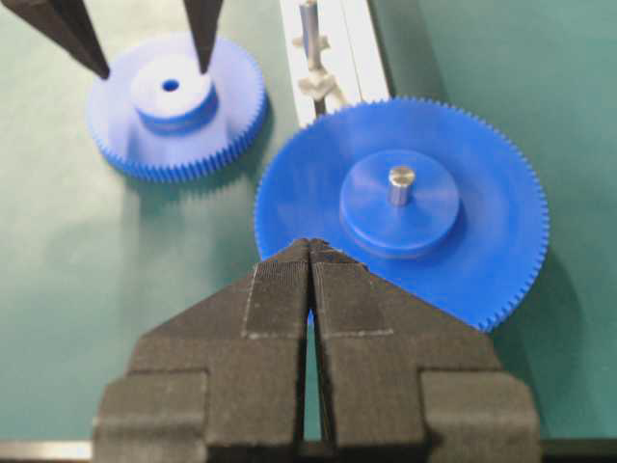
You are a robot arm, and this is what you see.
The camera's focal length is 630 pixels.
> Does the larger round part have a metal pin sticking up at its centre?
Yes, a metal pin sticks up from its centre.
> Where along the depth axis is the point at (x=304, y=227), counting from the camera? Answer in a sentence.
That's 32.1 cm.
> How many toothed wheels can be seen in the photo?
Two toothed wheels.
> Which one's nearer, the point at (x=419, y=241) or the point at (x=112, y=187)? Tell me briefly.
Closer: the point at (x=419, y=241)
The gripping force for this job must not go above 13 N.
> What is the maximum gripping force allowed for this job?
The maximum gripping force allowed is 13 N.
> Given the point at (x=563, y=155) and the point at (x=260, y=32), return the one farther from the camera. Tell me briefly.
The point at (x=260, y=32), I'd say.
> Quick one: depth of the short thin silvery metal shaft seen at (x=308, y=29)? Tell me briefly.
37.8 cm or so.
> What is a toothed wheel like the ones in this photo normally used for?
It is used to pass turning motion from one part to another by meshing with other teeth.
